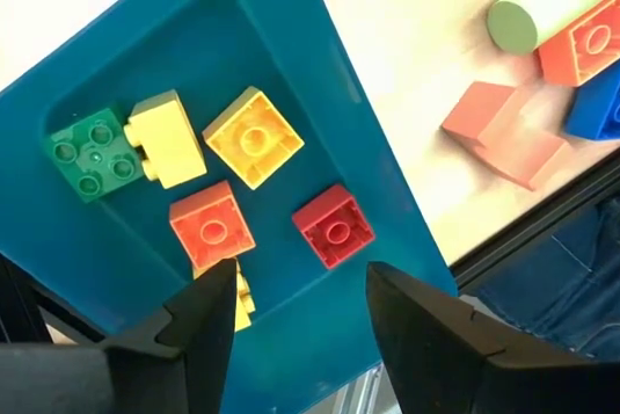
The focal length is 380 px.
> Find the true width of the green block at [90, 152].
1.2 inches
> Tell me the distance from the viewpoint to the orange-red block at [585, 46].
7.2 inches
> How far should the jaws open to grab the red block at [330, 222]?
1.2 inches
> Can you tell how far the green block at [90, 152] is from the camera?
6.0 inches
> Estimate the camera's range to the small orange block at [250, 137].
6.5 inches
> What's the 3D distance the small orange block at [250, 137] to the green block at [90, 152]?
2.6 inches
